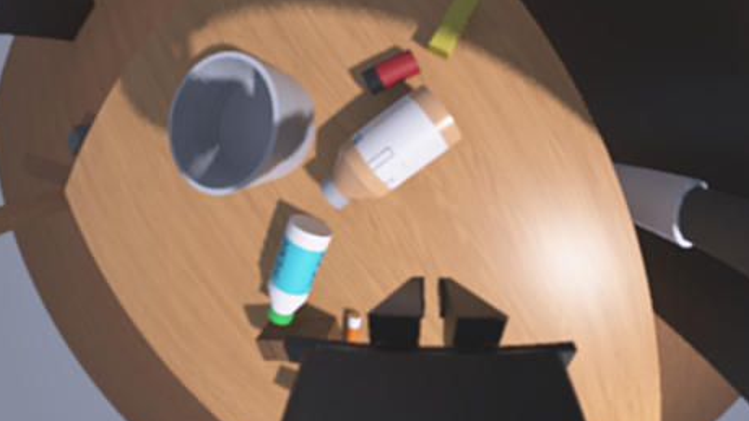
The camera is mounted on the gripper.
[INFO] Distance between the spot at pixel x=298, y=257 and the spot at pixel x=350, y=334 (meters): 0.116
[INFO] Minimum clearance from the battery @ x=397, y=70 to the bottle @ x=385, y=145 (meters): 0.016
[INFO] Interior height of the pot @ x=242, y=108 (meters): 0.079
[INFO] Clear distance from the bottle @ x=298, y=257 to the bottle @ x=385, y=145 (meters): 0.031
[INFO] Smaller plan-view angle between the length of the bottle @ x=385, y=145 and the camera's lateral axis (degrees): 38
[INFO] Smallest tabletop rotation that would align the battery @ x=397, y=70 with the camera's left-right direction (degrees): 27
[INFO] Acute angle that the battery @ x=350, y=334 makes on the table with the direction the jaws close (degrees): 81
